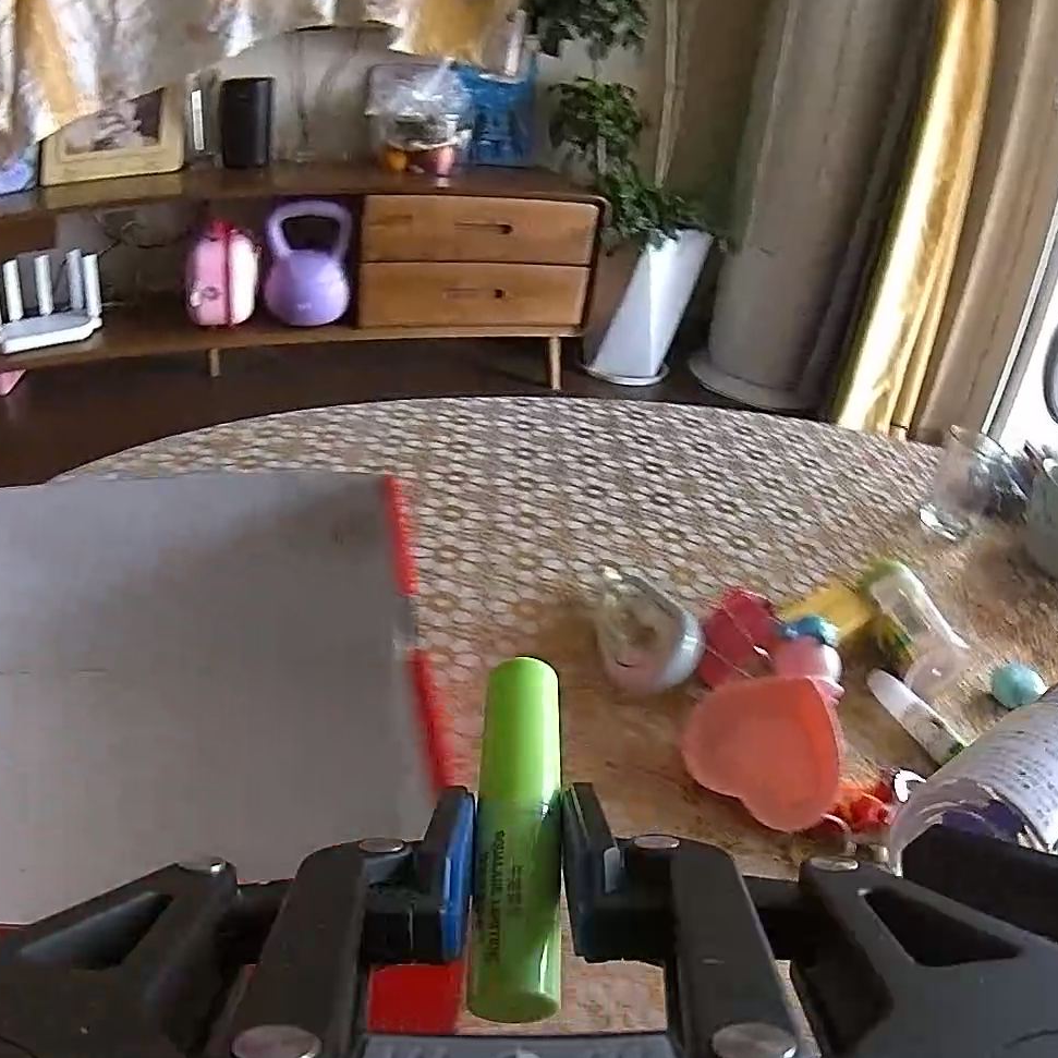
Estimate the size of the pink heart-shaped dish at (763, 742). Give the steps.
Real size ≈ 6.7 cm
Edges: (761, 678), (761, 824)
Size in pixels = 824 − 678 = 146 px
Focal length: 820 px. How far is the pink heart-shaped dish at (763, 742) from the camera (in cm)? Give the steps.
Depth = focal length × real size ÷ size in pixels = 820 × 6.7 ÷ 146 = 37.6 cm
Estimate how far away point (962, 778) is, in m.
0.131
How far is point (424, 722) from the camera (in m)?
0.245
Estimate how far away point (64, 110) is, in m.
1.307
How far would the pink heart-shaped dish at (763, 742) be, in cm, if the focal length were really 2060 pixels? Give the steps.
Depth = focal length × real size ÷ size in pixels = 2060 × 6.7 ÷ 146 = 94.5 cm
